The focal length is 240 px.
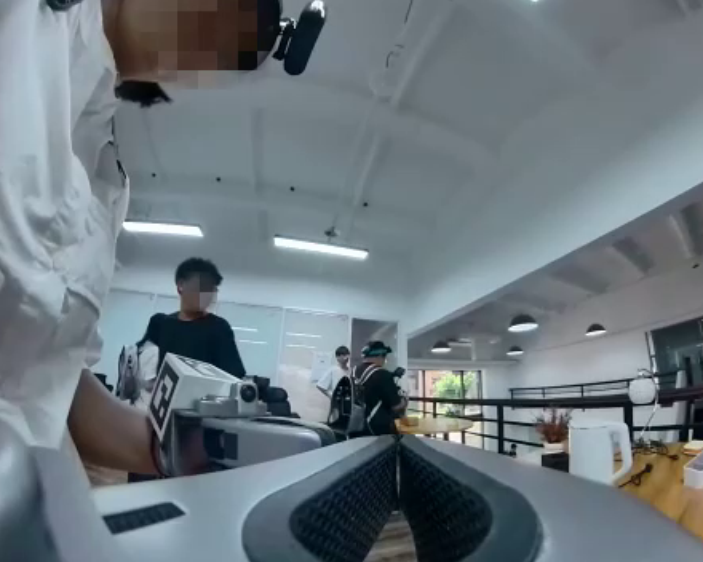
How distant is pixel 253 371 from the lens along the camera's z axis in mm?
3632

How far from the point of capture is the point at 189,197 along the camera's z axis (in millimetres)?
3596

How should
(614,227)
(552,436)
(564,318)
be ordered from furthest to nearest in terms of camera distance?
(564,318)
(614,227)
(552,436)

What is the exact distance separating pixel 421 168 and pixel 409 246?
5.527 feet

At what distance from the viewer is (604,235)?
1244 millimetres

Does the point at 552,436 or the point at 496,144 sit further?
the point at 496,144

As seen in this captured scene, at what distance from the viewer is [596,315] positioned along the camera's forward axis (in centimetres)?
457.4

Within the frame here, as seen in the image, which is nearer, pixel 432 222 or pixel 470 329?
pixel 432 222

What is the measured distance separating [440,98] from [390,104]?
527mm

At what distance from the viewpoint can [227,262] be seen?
4307mm

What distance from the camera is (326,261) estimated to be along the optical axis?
4.660 metres

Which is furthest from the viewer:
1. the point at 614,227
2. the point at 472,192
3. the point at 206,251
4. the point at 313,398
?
the point at 206,251

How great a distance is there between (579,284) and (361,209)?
17.650ft

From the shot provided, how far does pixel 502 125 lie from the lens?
7.452ft

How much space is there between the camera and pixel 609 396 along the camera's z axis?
38.21 inches

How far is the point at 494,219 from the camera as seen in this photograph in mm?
2637

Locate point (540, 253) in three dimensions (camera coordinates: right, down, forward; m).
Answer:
(1.743, -0.320, 1.848)

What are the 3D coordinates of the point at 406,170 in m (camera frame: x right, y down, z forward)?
(0.698, -1.515, 3.113)

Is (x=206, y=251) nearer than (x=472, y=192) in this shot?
No

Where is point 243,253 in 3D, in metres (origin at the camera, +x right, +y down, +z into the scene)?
(-1.989, -0.539, 4.429)

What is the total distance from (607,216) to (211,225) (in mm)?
5322

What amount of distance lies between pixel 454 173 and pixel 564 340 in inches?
253.14

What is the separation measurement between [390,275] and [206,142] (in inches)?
147.04
